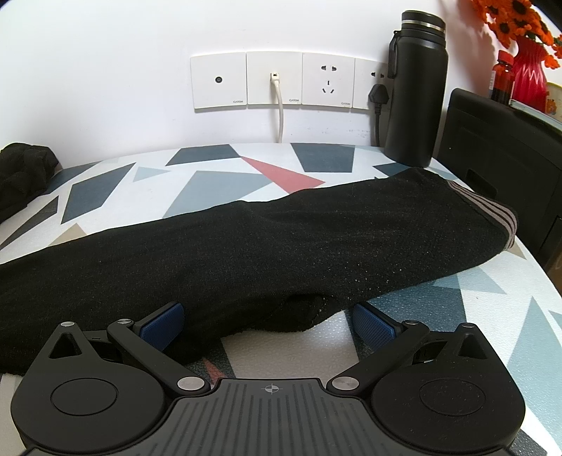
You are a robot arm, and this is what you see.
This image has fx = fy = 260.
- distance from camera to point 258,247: 16.1 centimetres
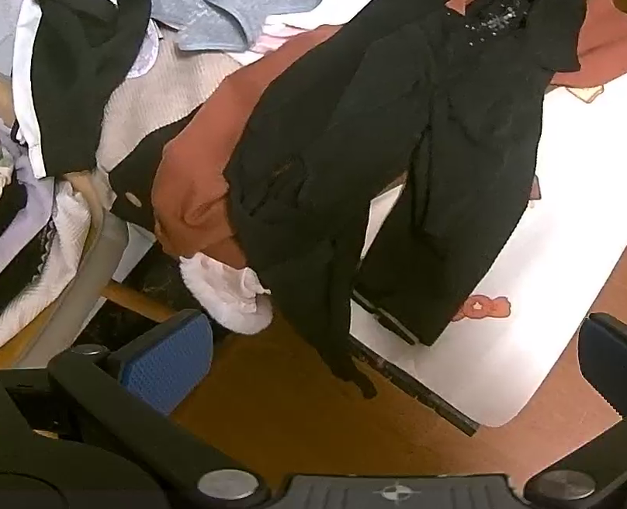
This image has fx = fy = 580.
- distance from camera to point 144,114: 60.1 centimetres
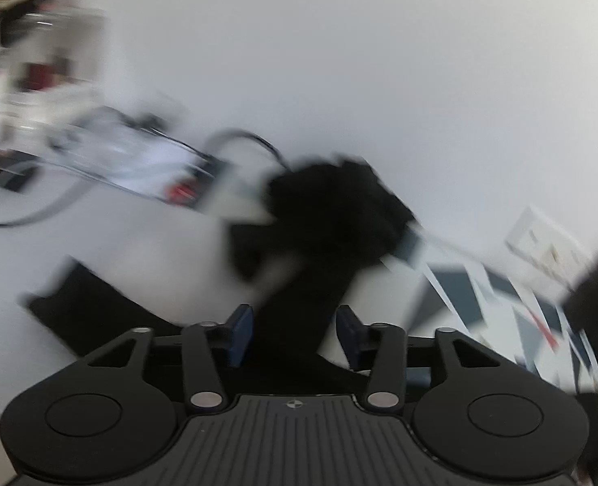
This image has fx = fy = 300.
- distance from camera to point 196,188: 42.1 centimetres
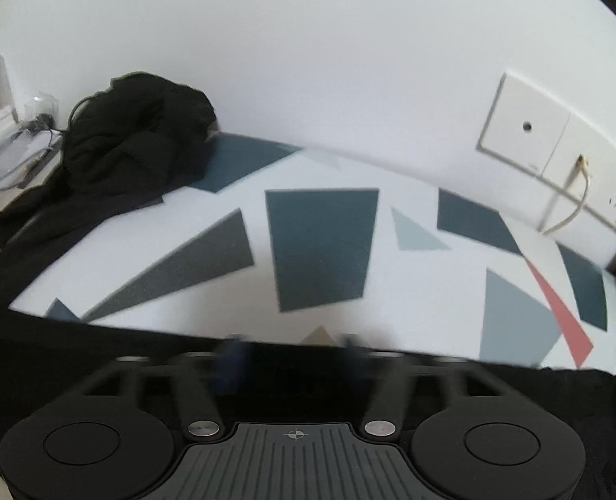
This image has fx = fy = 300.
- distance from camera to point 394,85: 26.8 centimetres
